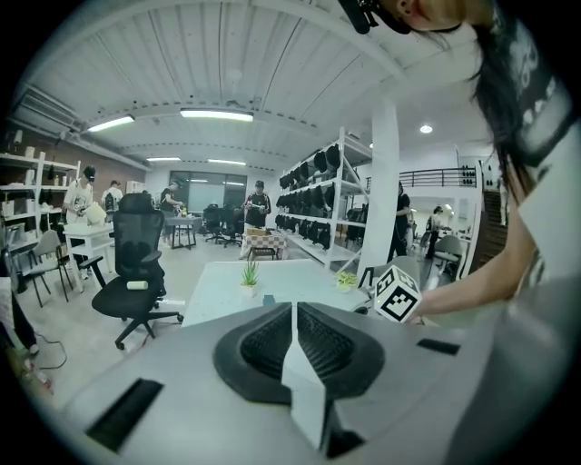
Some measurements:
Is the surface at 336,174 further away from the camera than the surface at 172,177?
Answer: no
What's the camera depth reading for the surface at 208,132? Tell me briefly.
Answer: Looks like 2.69m.
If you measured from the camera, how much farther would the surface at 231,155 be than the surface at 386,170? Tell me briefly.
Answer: Just about 2.68m.
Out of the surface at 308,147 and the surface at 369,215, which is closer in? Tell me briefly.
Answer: The nearer one is the surface at 369,215.
